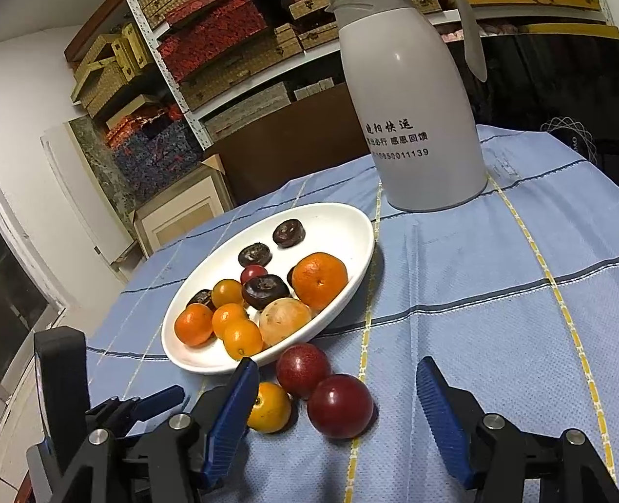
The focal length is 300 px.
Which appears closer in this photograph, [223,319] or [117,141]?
[223,319]

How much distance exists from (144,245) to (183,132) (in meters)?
0.613

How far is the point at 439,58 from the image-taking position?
245mm

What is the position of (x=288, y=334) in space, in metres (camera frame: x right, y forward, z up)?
(-0.017, 0.221, -0.062)

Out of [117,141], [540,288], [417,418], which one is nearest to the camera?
[417,418]

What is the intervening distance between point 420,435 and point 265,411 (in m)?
0.098

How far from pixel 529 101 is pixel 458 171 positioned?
7.235 ft

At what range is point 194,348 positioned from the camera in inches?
11.39

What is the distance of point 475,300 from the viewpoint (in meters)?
0.201

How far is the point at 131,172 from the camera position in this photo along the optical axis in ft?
4.676

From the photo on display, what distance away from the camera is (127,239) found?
4.732 ft

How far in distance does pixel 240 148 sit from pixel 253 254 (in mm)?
942

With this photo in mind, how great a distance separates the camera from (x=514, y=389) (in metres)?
0.133

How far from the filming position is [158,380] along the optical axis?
0.971 feet

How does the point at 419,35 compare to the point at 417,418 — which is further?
the point at 419,35

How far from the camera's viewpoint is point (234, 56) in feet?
3.191

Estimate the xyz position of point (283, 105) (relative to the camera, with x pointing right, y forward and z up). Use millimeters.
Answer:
(-113, 1112, 594)

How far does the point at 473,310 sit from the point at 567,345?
78 mm

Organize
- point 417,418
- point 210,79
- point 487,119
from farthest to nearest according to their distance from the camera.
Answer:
1. point 210,79
2. point 487,119
3. point 417,418

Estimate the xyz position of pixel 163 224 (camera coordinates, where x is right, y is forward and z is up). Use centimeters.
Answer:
(-73.4, 137.7, 14.8)

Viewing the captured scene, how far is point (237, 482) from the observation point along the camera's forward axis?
0.160 meters

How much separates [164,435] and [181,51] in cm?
127.9

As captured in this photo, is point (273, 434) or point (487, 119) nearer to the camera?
point (273, 434)
